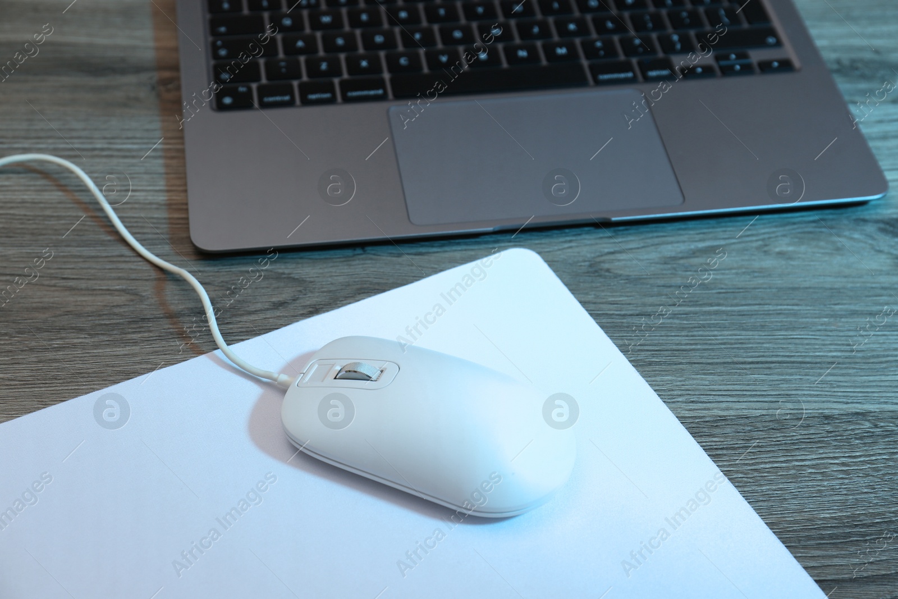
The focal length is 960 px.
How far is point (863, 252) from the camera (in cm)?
42.6
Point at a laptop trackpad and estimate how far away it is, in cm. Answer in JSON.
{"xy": [532, 157], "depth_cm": 43.1}
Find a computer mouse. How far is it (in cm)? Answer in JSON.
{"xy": [429, 426], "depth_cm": 33.5}
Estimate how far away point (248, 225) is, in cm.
40.7
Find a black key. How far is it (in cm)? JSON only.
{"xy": [492, 79], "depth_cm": 45.1}
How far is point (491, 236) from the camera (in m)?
0.42
